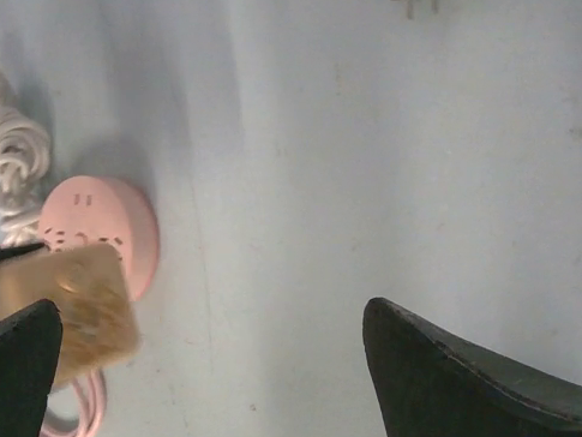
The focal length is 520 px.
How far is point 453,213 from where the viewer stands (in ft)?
0.921

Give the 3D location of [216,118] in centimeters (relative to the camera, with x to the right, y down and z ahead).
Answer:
(-5.0, -6.6, 34.2)

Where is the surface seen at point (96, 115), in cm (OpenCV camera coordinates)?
(-15.2, -8.0, 38.9)

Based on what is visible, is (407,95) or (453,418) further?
(407,95)

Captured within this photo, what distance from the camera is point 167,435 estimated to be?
1.177ft

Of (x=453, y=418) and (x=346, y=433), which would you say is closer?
(x=453, y=418)

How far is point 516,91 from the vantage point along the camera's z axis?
0.269 metres

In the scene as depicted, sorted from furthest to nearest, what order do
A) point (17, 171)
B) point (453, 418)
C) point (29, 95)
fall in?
point (29, 95) > point (17, 171) > point (453, 418)

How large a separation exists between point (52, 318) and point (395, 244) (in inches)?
7.91

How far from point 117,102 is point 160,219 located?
3.84 inches

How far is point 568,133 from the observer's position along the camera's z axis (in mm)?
260

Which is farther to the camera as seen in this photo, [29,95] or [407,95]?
[29,95]

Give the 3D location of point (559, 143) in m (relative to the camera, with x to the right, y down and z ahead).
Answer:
(0.123, -0.034, 0.262)

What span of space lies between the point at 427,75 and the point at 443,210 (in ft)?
0.234

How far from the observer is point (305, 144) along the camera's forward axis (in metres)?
0.315

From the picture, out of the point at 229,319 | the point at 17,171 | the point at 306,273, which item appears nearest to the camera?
the point at 306,273

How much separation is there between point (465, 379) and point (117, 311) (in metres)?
0.169

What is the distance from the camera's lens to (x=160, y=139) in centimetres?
36.2

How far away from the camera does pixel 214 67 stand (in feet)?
1.124

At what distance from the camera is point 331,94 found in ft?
1.013

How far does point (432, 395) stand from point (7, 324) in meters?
0.092

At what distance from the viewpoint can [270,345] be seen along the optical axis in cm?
32.4

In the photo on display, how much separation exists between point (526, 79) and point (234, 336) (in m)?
0.216
